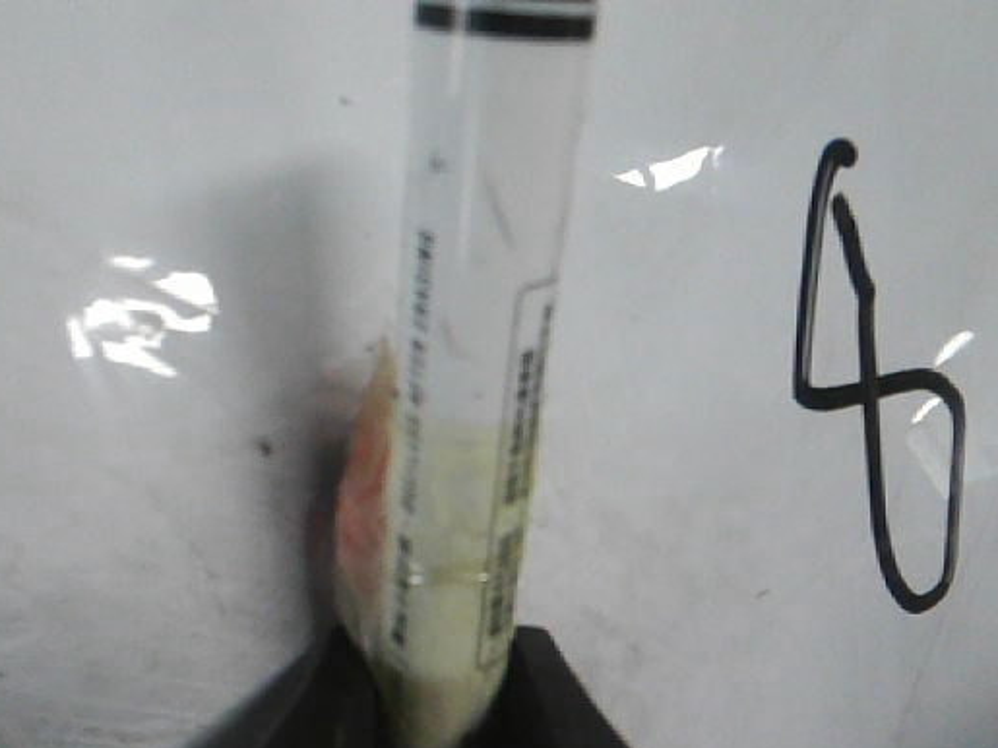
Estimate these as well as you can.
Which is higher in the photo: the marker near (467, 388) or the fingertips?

The marker near (467, 388).

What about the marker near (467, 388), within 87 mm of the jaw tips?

Yep.

